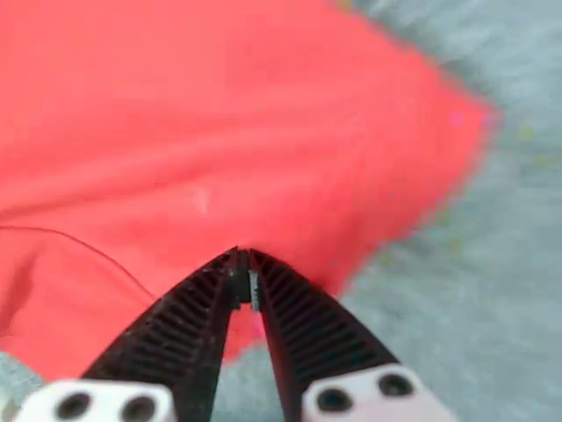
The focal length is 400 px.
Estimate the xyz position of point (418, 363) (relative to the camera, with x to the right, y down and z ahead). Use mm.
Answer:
(61, 68, 173)

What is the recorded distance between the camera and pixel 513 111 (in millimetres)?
117

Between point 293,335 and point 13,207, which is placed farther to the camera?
point 13,207

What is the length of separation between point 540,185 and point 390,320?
74 mm

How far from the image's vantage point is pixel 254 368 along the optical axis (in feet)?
0.611

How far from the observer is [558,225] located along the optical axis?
0.436 feet

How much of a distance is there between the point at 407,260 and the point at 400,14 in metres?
0.083

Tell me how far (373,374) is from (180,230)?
8.5cm

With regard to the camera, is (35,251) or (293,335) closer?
(293,335)

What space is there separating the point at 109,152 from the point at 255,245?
0.058m

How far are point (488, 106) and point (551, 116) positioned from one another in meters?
0.018

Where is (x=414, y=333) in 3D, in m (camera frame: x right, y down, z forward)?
(0.057, 0.053, 0.165)

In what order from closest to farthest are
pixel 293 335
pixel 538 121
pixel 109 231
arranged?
pixel 293 335
pixel 538 121
pixel 109 231

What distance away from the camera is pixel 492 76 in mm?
113

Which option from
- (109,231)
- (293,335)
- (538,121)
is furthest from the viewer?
(109,231)

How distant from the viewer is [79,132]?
13.0cm

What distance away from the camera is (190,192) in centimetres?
13.5

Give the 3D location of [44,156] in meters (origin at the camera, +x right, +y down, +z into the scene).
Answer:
(-0.078, -0.016, 0.135)

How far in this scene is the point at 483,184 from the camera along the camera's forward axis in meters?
0.129

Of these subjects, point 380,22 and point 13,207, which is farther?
point 13,207

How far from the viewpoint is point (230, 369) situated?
18.8cm

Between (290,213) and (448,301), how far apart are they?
0.073 metres

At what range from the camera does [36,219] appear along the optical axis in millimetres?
148
